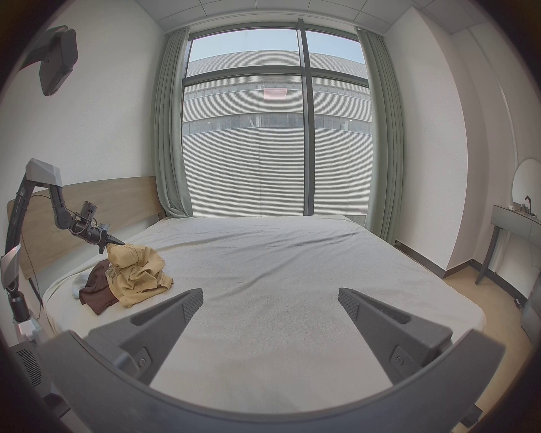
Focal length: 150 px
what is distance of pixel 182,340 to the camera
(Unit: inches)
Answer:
Pixel 182,340 is at a depth of 11.0in.
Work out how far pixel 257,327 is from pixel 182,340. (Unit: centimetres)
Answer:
The Euclidean distance from pixel 257,327 to pixel 182,340 measures 21.1cm.
